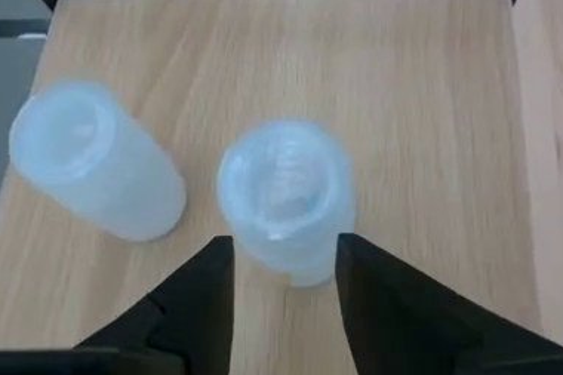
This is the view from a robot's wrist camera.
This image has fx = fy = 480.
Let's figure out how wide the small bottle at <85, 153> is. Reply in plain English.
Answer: The width of the small bottle at <85, 153> is 1.2in.
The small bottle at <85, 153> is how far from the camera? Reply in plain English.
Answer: The camera is separated from the small bottle at <85, 153> by 4.9in.
